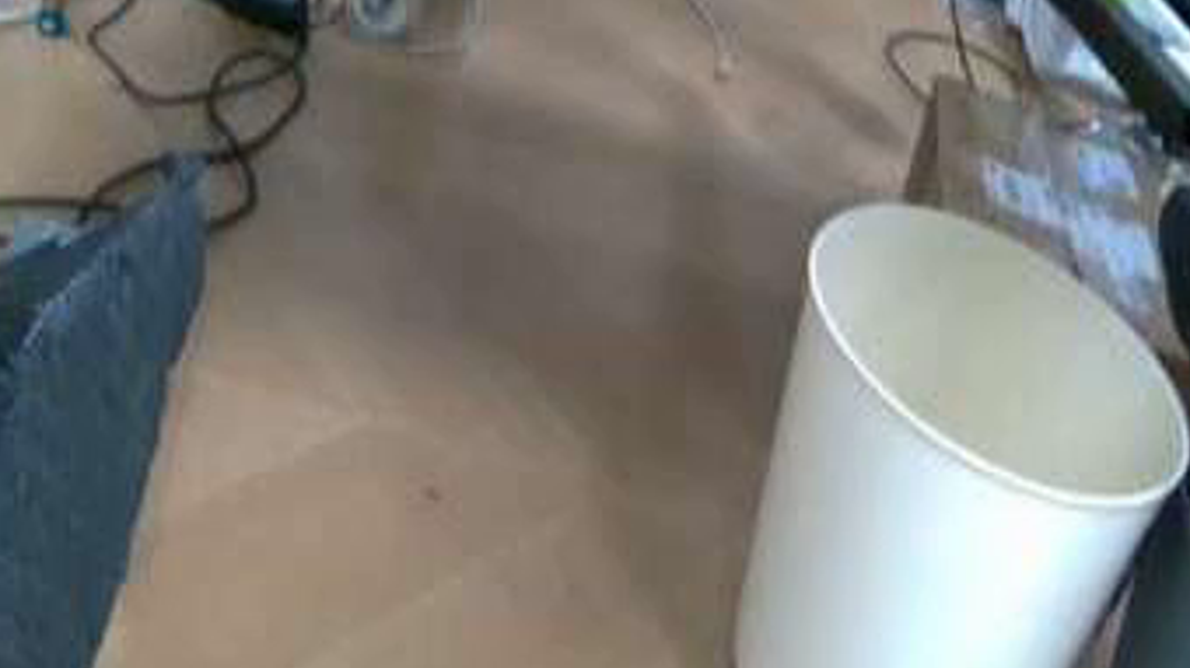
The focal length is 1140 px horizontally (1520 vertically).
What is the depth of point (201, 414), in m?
0.849
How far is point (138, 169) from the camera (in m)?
1.048
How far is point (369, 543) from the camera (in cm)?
80.2
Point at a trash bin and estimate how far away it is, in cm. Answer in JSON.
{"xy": [999, 522], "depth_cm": 58.1}
